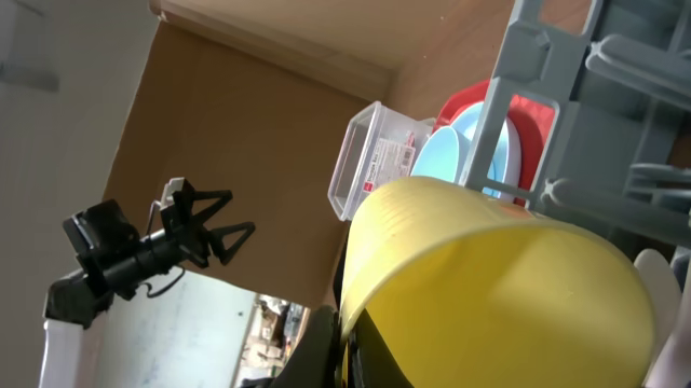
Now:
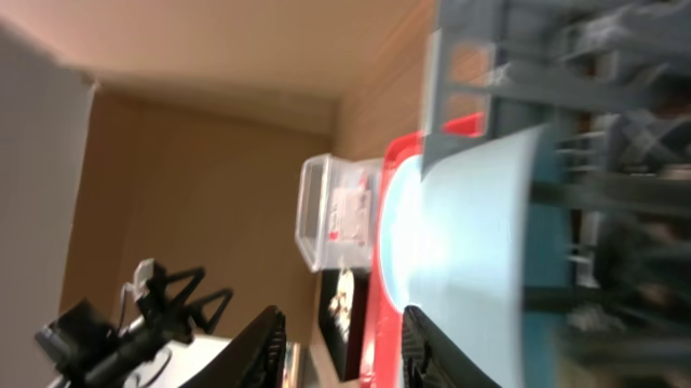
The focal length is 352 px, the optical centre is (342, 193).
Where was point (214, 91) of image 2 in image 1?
[273, 41]
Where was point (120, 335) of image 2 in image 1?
[141, 240]
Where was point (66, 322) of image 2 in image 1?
[93, 215]
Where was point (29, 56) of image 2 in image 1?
out of view
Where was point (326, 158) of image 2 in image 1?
[376, 105]
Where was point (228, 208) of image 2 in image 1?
[265, 160]
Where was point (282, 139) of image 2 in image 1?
[331, 101]
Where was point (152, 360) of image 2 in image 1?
[166, 273]
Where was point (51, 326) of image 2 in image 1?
[78, 216]
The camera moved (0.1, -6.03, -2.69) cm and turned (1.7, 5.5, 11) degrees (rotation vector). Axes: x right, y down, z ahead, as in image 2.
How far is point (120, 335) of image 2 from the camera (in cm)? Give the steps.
Same point in image 1: (141, 240)
Lens distortion: small
Without the rotation = (141, 240) rotated by (-1.7, -5.5, -11) degrees = (107, 297)
Parallax in y = 297 − 335 = -38 px
Pixels from centre = 297 − 193 = 104 px
Depth = (focal length × move down − pixels from centre × move ahead) / parallax = (352 × (-6.03) − 104 × (-2.69)) / (-38) = (-2122.56 − (-279.76)) / (-38) = -1842.8 / (-38) = 48.5 cm
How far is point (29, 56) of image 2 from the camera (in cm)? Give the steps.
Same point in image 1: out of view, so can't triangulate
Depth ≈ 101.7 cm
